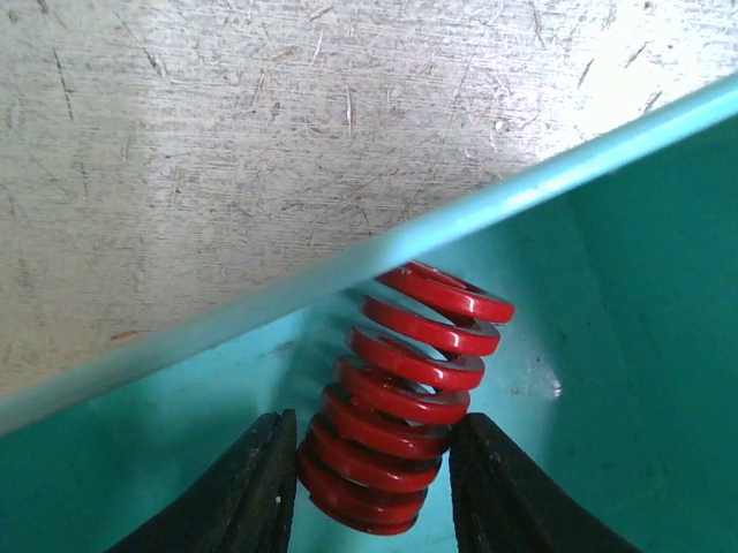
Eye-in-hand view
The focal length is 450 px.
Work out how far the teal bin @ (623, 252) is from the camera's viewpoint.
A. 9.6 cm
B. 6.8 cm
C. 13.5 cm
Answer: A
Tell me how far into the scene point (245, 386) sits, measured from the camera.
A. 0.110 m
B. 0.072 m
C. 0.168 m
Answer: A
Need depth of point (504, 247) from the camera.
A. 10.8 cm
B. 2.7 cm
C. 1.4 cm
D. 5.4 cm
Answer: A
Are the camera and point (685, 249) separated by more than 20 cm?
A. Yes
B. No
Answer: B
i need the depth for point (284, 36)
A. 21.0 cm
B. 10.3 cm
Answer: B
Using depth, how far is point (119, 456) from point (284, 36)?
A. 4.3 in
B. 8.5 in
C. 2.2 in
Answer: A
